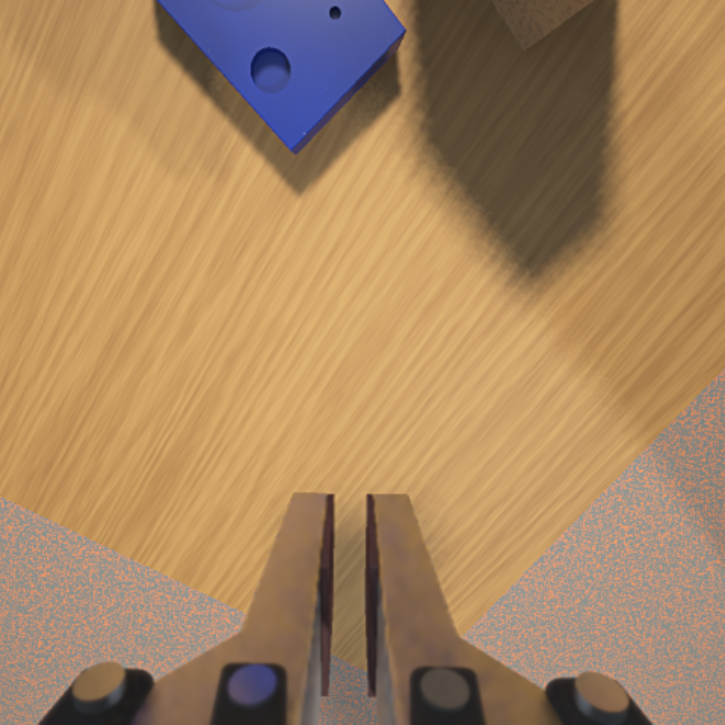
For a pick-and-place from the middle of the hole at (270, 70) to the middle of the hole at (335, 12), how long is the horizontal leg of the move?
About 3cm

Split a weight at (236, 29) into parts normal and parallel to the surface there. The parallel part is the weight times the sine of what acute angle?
About 0 deg

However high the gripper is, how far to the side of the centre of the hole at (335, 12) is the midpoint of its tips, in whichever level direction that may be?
About 13cm

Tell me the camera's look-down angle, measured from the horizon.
About 70 deg

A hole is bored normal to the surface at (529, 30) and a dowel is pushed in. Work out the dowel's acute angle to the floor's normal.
About 90 deg

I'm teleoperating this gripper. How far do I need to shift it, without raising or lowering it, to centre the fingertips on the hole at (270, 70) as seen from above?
About 11cm

